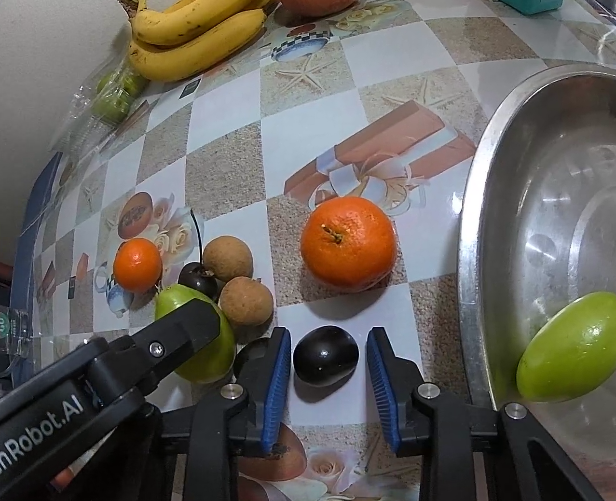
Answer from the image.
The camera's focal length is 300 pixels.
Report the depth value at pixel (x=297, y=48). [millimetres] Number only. 196
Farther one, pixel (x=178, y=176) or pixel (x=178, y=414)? pixel (x=178, y=176)
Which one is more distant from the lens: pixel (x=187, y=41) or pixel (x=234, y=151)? pixel (x=187, y=41)
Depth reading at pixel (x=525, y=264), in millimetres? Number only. 106
